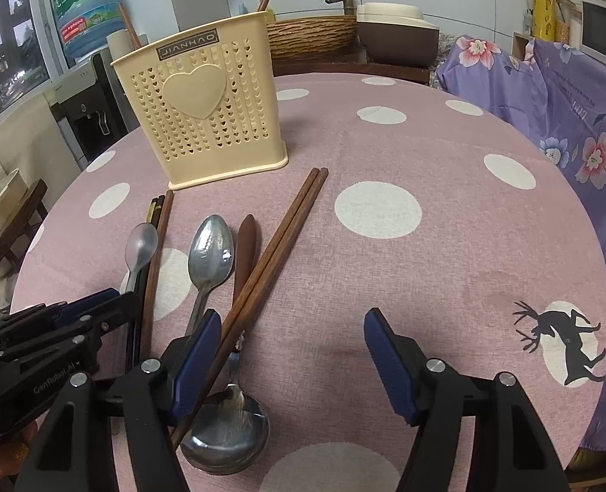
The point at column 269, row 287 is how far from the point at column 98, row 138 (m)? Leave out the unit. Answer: 1.063
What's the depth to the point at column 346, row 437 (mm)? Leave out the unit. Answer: 106
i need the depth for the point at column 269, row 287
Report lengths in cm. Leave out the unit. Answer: 17.1
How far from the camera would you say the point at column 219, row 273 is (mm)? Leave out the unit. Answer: 173
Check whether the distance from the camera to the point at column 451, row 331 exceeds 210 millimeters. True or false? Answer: False.
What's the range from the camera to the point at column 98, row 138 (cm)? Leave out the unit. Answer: 75.1
